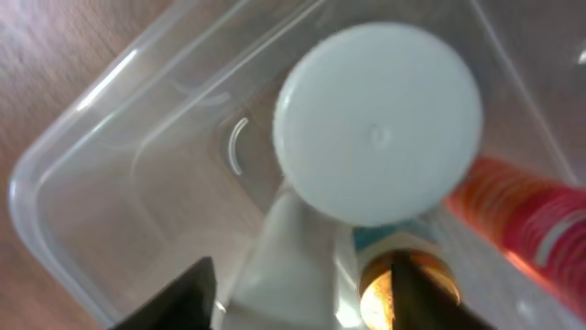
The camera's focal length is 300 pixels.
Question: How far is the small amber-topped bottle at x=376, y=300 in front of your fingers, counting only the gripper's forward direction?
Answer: Approximately 1.4 centimeters

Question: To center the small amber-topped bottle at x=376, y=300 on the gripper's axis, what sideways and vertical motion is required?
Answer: 3.5 centimeters to the right and 2.8 centimeters down

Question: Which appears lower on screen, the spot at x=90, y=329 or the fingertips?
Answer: The spot at x=90, y=329

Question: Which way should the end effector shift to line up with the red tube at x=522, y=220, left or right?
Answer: Right

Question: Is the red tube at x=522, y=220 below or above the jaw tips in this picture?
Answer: Above

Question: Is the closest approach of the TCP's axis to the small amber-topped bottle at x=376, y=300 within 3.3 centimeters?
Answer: No

